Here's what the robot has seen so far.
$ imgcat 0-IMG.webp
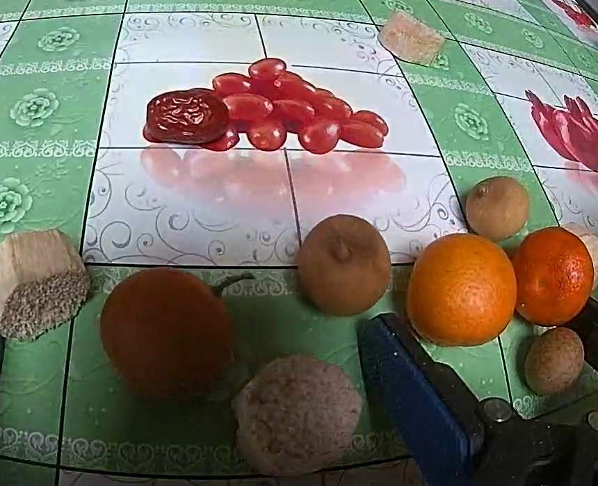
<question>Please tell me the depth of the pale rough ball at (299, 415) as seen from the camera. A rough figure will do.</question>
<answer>89 mm</answer>
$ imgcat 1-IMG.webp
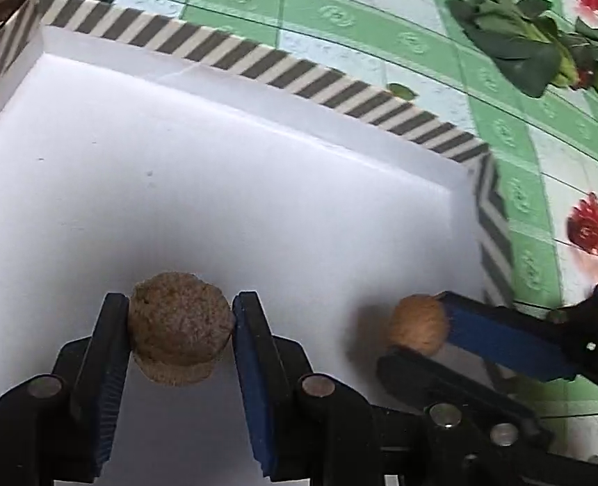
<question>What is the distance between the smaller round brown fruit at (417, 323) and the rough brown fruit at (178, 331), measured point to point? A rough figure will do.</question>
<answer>74 mm</answer>
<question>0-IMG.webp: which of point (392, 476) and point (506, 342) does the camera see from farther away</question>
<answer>point (506, 342)</answer>
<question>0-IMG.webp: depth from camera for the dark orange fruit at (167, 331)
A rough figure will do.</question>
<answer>85 mm</answer>
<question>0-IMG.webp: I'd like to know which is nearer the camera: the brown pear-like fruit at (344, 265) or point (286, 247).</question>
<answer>the brown pear-like fruit at (344, 265)</answer>
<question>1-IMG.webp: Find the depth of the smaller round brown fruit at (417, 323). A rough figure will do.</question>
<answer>133 mm</answer>
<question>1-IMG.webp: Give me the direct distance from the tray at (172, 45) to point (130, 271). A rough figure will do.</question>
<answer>96 mm</answer>
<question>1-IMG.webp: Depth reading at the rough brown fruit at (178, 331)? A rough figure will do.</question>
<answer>106 mm</answer>
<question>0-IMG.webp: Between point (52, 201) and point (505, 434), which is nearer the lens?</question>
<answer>point (505, 434)</answer>
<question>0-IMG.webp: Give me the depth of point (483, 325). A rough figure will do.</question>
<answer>109 mm</answer>
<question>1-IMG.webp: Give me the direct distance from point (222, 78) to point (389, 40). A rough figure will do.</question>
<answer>148 mm</answer>
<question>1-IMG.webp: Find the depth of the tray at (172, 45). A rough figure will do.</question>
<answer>161 mm</answer>
